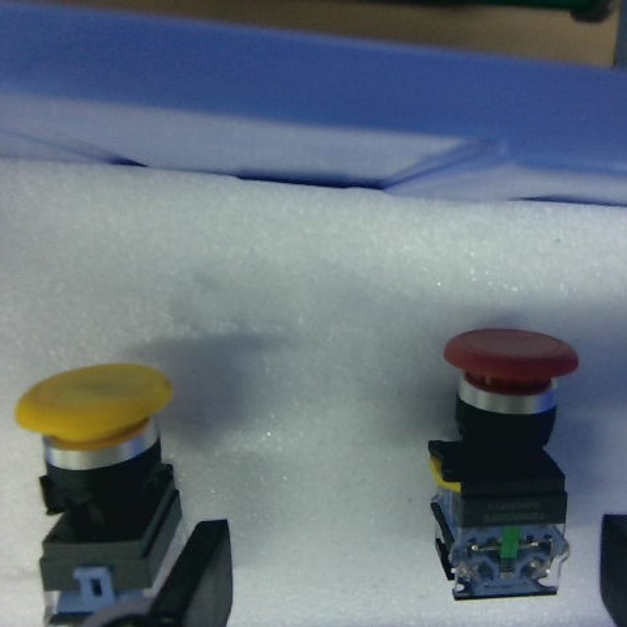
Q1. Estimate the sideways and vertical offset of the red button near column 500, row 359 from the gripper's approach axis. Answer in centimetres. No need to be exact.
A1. The gripper should go 3cm to the right and 4cm up.

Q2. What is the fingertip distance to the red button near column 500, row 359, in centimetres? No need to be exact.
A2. That's about 5cm.

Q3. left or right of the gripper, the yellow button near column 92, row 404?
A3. It's left for the yellow button near column 92, row 404.

